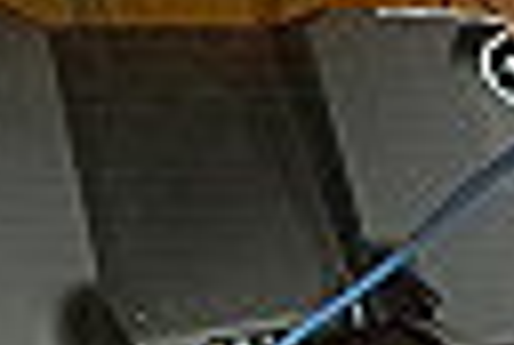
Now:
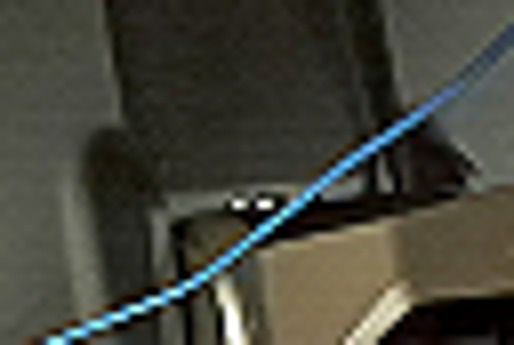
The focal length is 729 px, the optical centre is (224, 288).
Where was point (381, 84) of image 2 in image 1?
[348, 220]
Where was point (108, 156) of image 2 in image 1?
[83, 314]
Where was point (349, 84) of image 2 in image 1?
[316, 219]
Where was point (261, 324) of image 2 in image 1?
out of view
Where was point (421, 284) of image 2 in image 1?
out of view
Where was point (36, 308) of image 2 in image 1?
out of view
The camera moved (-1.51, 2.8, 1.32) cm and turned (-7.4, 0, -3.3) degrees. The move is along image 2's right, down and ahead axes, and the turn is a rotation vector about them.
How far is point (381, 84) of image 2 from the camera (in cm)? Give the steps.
Same point in image 1: (348, 220)
Lens distortion: small
With the camera's turn undone = (348, 220) rotated by (7.4, 0, 3.3) degrees = (357, 131)
Parallax in y = 131 - 84 = 47 px
Pixels from centre = 131 - 288 = -157 px
Depth = (focal length * move down - pixels from centre * move ahead) / parallax = (729 * 2.8 - (-157) * 1.32) / 47 = (2041.2 - (-207.24)) / 47 = 2248.44 / 47 = 47.8 cm
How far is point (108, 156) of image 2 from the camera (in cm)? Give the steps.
Same point in image 1: (83, 314)
Lens distortion: small
With the camera's turn undone = (83, 314) rotated by (7.4, 0, 3.3) degrees = (84, 211)
Parallax in y = 211 - 156 = 55 px
Pixels from centre = 211 - 288 = -77 px
Depth = (focal length * move down - pixels from centre * move ahead) / parallax = (729 * 2.8 - (-77) * 1.32) / 55 = (2041.2 - (-101.64)) / 55 = 2142.84 / 55 = 39.0 cm
